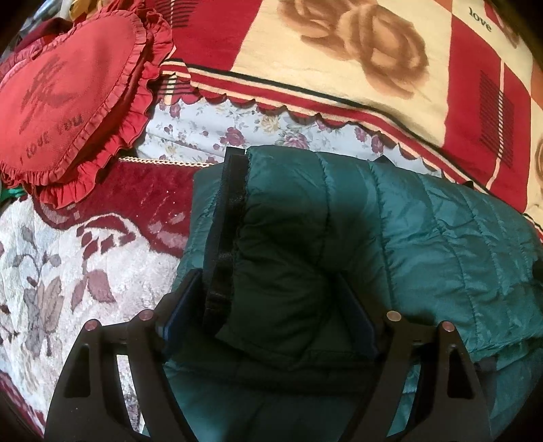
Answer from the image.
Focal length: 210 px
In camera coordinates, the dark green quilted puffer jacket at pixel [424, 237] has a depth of 4.3 inches.
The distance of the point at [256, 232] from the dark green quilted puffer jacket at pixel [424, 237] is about 4.2 inches.
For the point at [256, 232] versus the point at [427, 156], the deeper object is the point at [427, 156].
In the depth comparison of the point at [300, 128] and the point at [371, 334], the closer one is the point at [371, 334].
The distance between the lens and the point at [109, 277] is 6.2 inches.
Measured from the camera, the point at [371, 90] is 7.2 inches away.
